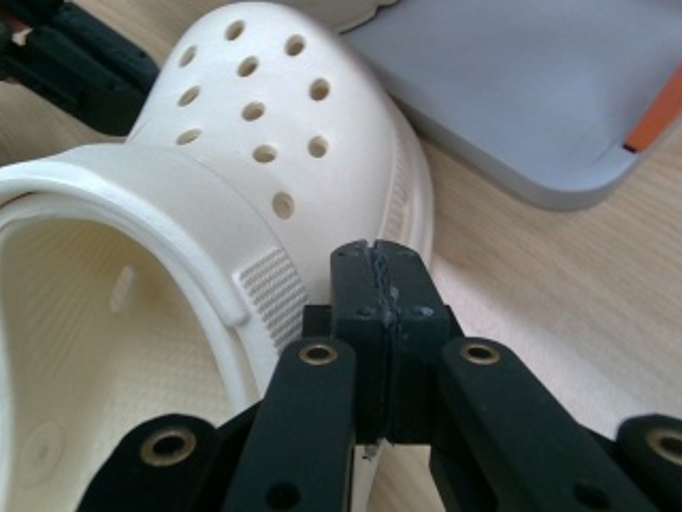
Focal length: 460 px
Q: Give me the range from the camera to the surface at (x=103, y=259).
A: 0.147 m.
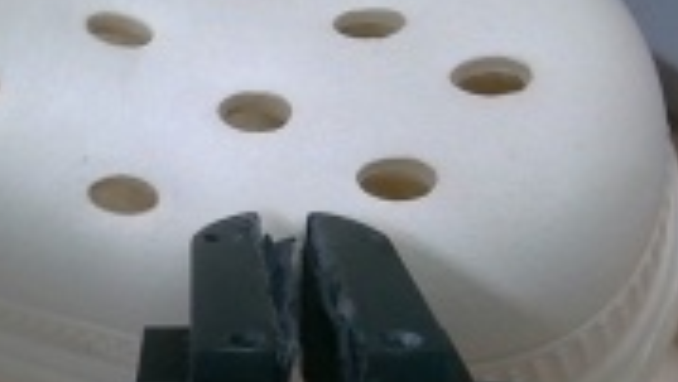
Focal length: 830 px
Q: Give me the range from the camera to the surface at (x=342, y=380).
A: 0.074 m.
